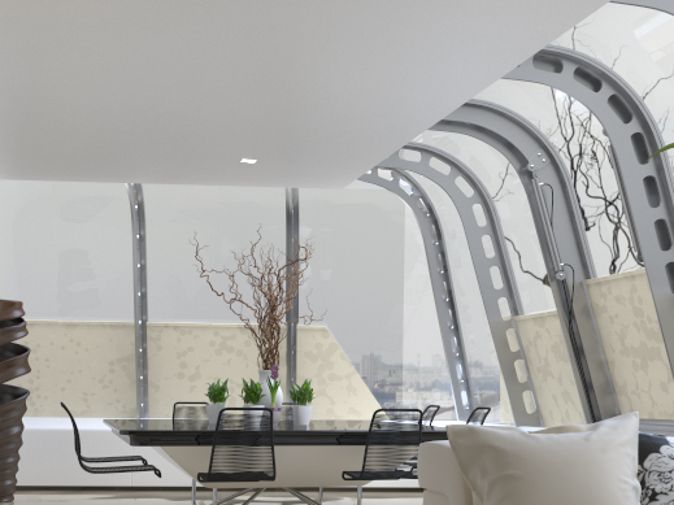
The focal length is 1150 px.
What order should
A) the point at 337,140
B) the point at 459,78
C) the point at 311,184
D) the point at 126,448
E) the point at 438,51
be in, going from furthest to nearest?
the point at 126,448 → the point at 311,184 → the point at 337,140 → the point at 459,78 → the point at 438,51

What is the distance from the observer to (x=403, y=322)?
1221 cm

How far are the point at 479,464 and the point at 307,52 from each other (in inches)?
144

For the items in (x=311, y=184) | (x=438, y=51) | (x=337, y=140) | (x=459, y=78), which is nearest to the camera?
(x=438, y=51)

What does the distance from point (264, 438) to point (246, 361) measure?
4.46 m

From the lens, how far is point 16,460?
10.7 meters

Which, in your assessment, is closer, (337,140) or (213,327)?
(337,140)

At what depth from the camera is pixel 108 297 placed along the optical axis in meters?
12.2

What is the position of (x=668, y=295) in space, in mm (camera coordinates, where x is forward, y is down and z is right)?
(7453, 279, 2190)

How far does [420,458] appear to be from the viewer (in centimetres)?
403

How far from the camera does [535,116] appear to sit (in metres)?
8.70

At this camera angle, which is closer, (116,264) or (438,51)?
(438,51)

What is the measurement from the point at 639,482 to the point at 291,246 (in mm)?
8520

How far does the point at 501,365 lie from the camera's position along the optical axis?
34.1ft

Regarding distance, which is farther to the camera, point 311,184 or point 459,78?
point 311,184

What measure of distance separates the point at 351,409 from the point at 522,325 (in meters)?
2.73

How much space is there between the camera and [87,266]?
12176 mm

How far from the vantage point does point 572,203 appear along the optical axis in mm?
8899

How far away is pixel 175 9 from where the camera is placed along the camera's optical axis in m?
5.93

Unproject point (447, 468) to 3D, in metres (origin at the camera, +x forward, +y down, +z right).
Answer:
(3.73, 0.71, 0.36)

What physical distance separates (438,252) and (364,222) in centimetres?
83

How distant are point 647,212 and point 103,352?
6.65m

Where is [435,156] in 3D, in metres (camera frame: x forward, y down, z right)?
(10.46, -0.87, 0.90)
